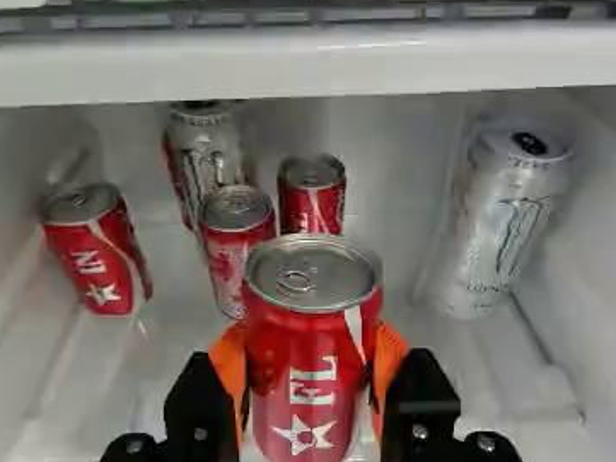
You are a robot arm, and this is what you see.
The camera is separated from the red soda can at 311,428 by 0.187m.
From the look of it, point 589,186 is 0.279m from the camera.
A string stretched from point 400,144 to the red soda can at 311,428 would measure 0.284m.
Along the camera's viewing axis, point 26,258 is 0.278m out.
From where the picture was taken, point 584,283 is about 0.284m away.
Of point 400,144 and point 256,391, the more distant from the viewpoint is point 400,144.
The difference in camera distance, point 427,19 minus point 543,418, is -0.170m.
